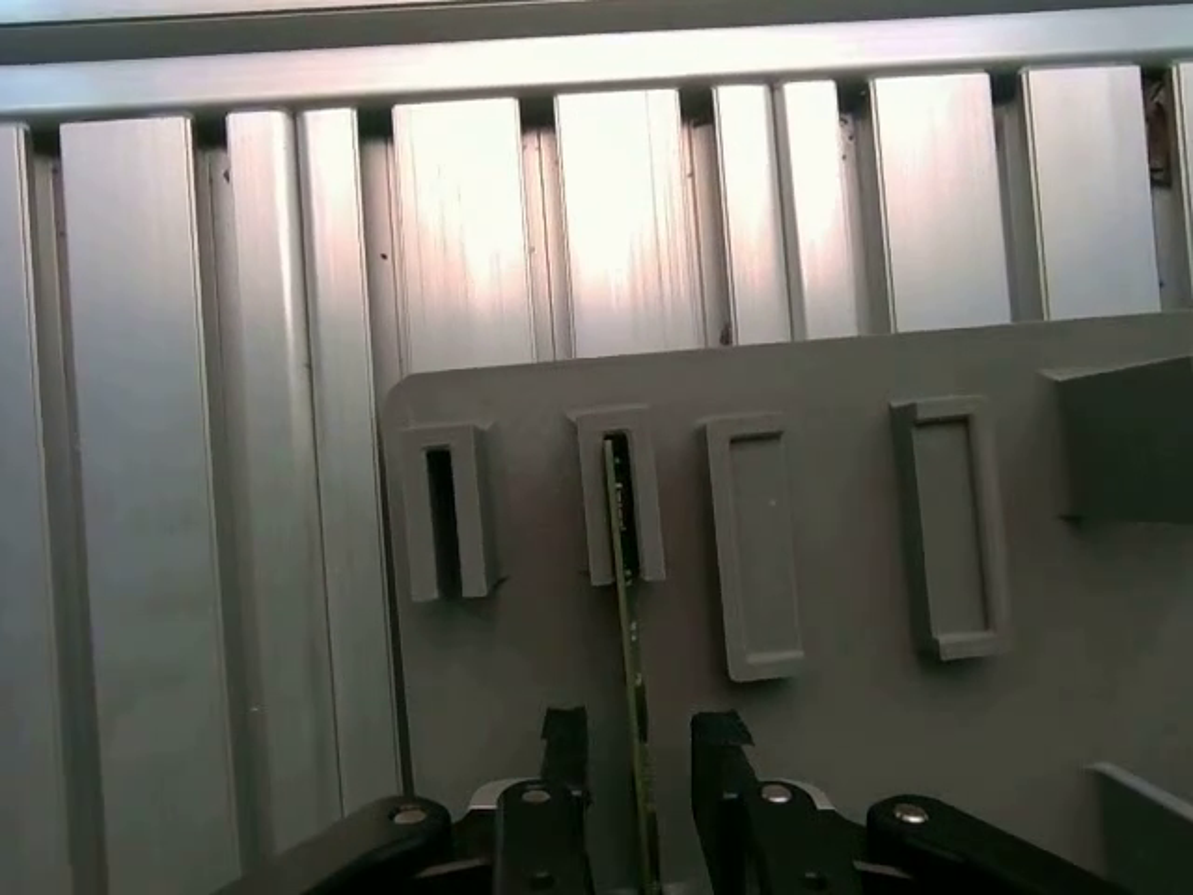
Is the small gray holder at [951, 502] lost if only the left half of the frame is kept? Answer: yes
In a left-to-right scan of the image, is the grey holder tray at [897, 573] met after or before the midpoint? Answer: after
